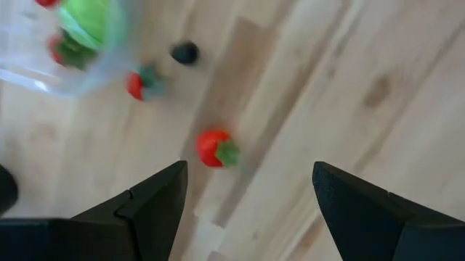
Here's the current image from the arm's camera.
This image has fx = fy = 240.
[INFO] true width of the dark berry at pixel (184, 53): 2cm
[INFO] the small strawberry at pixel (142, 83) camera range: 23cm
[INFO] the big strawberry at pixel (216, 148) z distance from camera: 23cm
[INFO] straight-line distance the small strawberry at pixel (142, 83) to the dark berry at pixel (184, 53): 5cm
